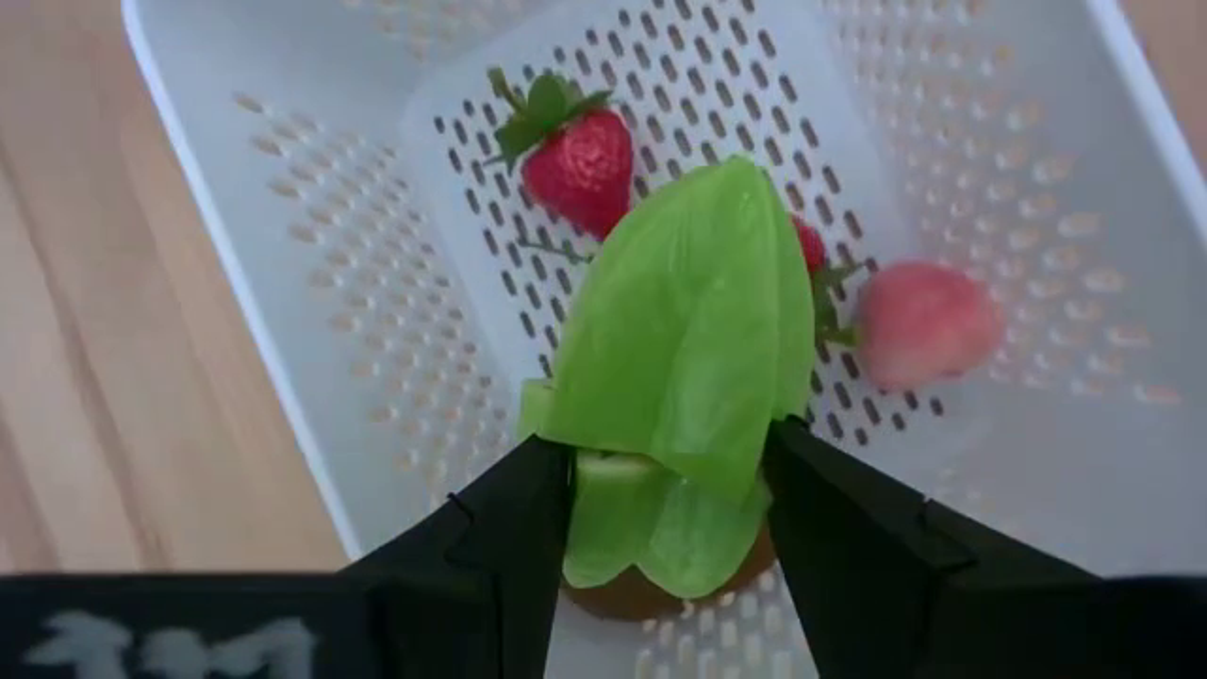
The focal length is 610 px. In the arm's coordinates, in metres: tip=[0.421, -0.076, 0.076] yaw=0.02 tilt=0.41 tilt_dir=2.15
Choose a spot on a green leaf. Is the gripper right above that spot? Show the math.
Green leaf: pixel (683, 378)
Spot straight below the gripper: (664, 447)
Error right in the picture: about 0.005 m
Error up in the picture: about 0.014 m
Picture right, in the arm's axes = (cos(yaw), sin(yaw)) = (cos(0.02), sin(0.02)) = (1.000, 0.020)
Picture up, in the arm's axes = (-sin(yaw), cos(yaw)) = (-0.020, 1.000)
Move = error right * picture right + error up * picture up = 0.005 * (1.000, 0.020) + 0.014 * (-0.020, 1.000) = (0.005, 0.014) m
New position = tip + move = (0.421, -0.076) + (0.005, 0.014) = (0.426, -0.062) m
Distance to move = sqrt(0.005^2 + 0.014^2) = 0.015 m
Lined up (within 0.02 m)? 0.015 < 0.02, so yes
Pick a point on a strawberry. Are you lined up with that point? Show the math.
Strawberry: pixel (578, 161)
Spot straight below the gripper: (664, 447)
Error right in the picture: about -0.029 m
Error up in the picture: about 0.065 m
Picture right, in the arm's axes = (cos(yaw), sin(yaw)) = (cos(0.02), sin(0.02)) = (1.000, 0.020)
Picture up, in the arm's axes = (-sin(yaw), cos(yaw)) = (-0.020, 1.000)
Move = error right * picture right + error up * picture up = -0.029 * (1.000, 0.020) + 0.065 * (-0.020, 1.000) = (-0.030, 0.064) m
New position = tip + move = (0.421, -0.076) + (-0.030, 0.064) = (0.391, -0.012) m
Distance to move = sqrt((-0.030)^2 + 0.064^2) = 0.071 m
Lined up (within 0.02 m)? 0.071 >= 0.02, so no
